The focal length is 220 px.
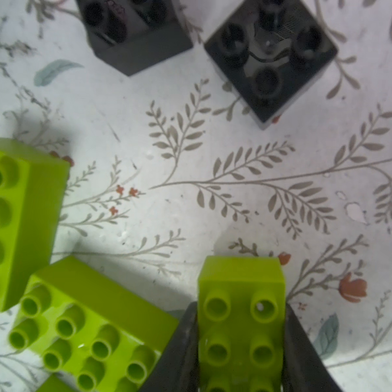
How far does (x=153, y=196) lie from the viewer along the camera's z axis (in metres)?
0.108

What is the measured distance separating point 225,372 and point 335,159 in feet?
0.292

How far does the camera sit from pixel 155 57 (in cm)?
9.4

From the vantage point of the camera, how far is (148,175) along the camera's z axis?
0.353 ft

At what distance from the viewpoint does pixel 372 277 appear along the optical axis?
84 millimetres

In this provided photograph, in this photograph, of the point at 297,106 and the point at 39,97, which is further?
the point at 39,97

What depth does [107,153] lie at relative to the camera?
0.367ft

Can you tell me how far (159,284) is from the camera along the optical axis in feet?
0.372

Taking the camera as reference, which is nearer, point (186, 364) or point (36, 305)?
point (186, 364)

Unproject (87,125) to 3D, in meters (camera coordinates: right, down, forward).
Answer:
(-0.048, -0.030, 0.113)

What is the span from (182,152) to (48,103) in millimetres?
66

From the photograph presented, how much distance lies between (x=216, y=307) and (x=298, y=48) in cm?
8.6

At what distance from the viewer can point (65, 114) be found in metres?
0.115

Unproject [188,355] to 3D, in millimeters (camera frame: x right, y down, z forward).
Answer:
(-2, 48, 74)

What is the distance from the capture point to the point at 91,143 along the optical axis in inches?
4.47

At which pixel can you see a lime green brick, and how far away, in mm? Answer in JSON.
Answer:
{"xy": [241, 282], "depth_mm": 77}

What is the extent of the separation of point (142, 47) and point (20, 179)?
0.068m
